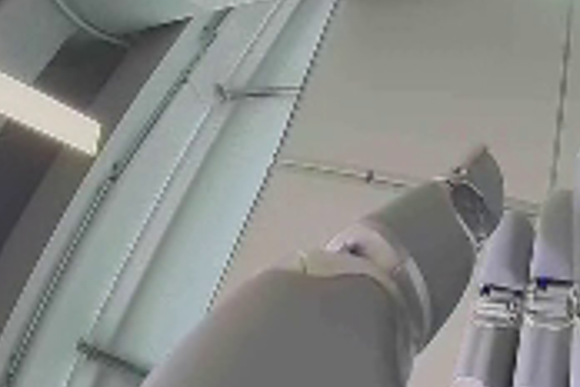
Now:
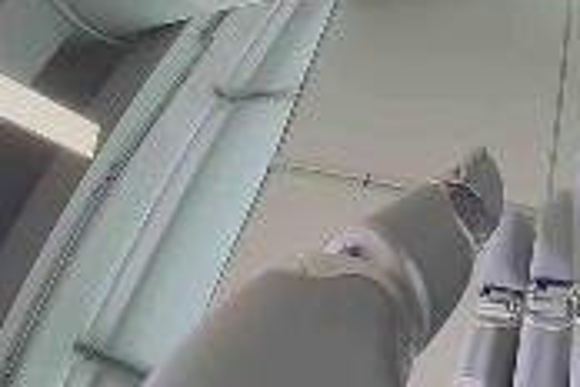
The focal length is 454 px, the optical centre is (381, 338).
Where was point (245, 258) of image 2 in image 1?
[246, 256]
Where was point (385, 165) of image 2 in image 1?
[386, 162]
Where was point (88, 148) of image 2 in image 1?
[91, 145]
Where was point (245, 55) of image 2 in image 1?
[246, 53]
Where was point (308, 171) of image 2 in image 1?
[309, 169]
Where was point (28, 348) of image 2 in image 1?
[31, 348]
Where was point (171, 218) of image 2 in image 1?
[173, 217]
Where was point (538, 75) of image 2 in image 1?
[540, 71]
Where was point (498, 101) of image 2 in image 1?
[500, 98]
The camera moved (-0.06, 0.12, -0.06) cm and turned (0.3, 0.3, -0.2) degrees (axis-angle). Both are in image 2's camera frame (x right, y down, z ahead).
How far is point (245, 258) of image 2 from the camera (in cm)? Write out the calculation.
In image 1: (246, 256)
Lens distortion: too large to triangulate
Estimated depth ≈ 134.1 cm
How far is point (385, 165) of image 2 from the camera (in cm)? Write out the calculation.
In image 1: (386, 162)
Lens distortion: too large to triangulate
Estimated depth ≈ 135.9 cm
